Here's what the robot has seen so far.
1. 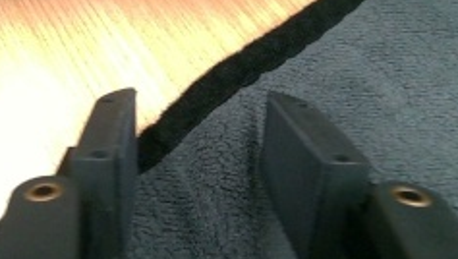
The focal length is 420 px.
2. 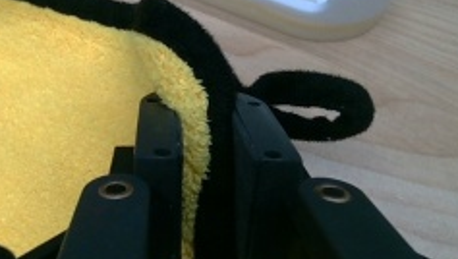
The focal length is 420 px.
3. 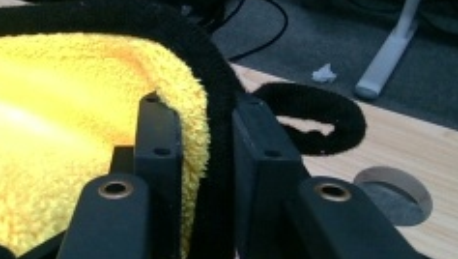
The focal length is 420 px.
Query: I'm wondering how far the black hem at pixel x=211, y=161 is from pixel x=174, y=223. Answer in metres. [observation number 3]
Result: 0.018m.
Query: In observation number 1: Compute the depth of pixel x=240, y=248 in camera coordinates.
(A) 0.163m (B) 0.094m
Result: B
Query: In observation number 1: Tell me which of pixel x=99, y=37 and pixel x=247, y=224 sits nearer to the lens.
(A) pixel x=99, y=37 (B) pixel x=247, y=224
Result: B
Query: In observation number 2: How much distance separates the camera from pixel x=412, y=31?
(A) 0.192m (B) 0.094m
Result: A
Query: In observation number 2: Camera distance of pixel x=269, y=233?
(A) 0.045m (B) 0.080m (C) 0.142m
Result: B
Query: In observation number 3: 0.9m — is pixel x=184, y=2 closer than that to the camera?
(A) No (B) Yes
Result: A
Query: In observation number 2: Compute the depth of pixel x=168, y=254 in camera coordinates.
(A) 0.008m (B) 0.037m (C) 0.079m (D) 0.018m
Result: C
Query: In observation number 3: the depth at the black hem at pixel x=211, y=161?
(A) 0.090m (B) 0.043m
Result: A
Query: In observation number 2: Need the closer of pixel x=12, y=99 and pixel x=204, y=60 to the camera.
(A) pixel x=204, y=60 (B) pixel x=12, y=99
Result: A
